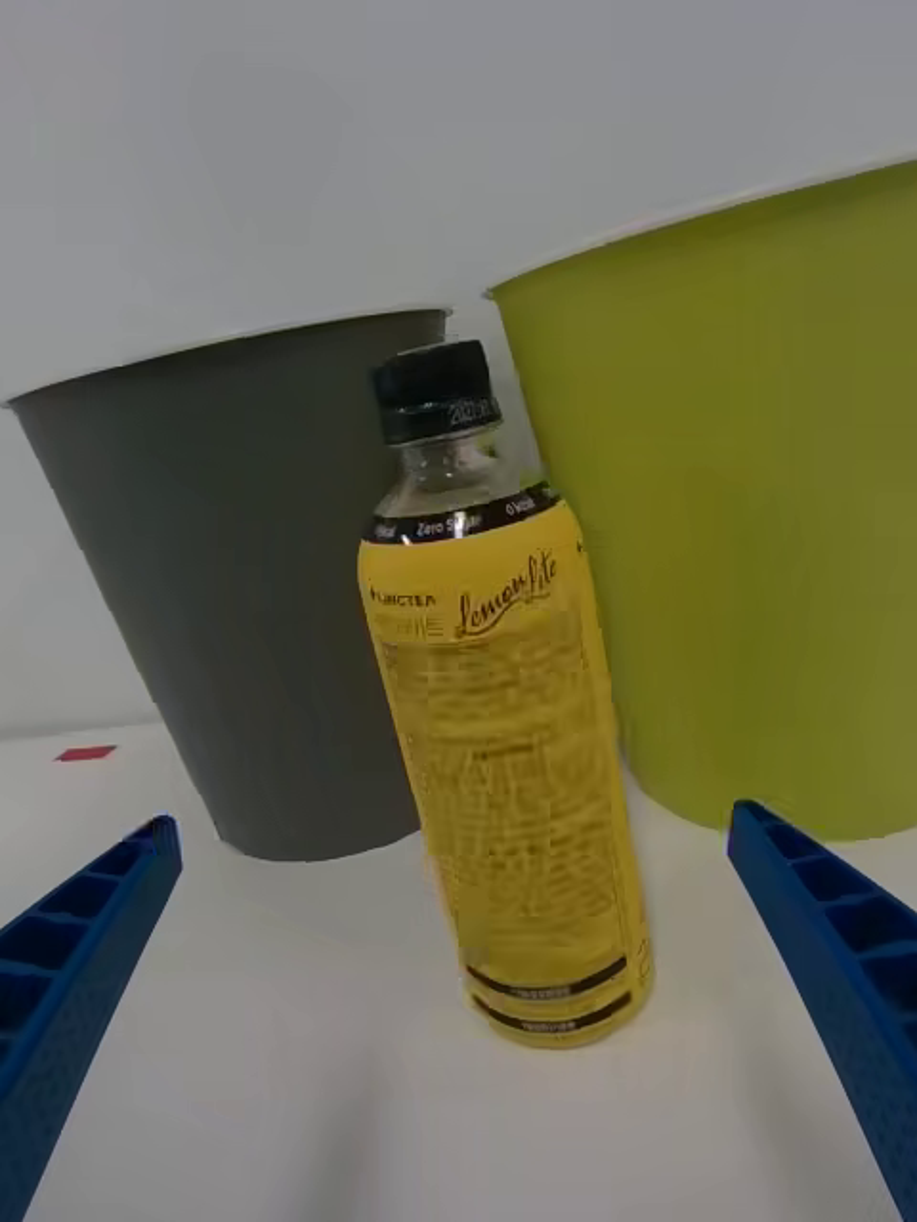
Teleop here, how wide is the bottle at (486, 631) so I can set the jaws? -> Roughly 2.3 inches.
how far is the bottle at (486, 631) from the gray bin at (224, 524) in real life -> Roughly 5.5 inches.
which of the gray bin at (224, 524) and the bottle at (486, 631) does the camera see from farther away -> The gray bin.
